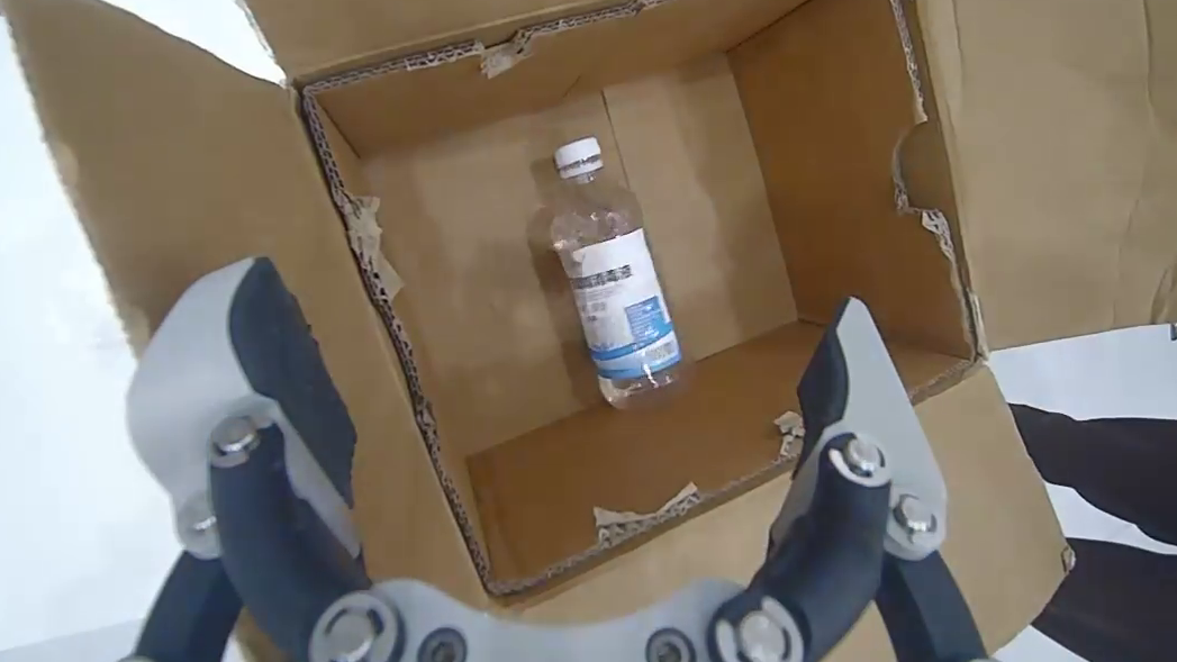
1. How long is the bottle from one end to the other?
About 17.7 cm
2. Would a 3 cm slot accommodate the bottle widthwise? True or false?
False
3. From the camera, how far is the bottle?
About 34.8 cm
